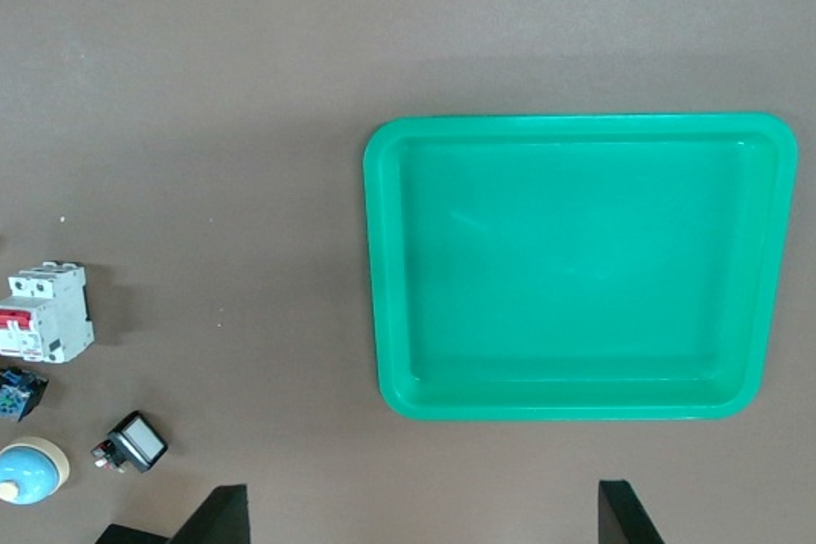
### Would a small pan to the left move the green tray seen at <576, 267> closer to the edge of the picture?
yes

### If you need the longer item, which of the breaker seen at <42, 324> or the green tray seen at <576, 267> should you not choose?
the breaker

